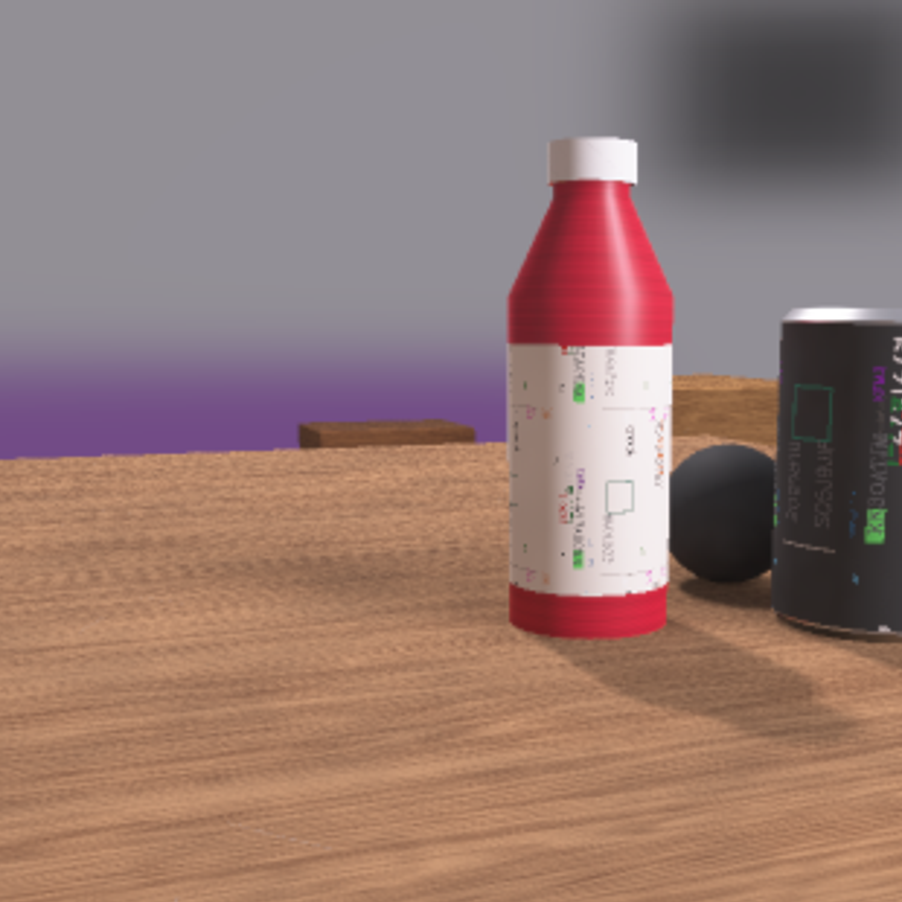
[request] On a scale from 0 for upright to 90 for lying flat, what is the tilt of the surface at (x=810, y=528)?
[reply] about 0°
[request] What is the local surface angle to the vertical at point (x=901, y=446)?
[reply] about 0°
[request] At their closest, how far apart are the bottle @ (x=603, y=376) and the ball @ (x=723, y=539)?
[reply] about 3.2 cm
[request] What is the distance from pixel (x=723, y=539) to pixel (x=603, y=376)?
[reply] about 10.6 cm
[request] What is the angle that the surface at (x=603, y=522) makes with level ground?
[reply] about 90°
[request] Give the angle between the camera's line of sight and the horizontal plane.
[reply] about 6°
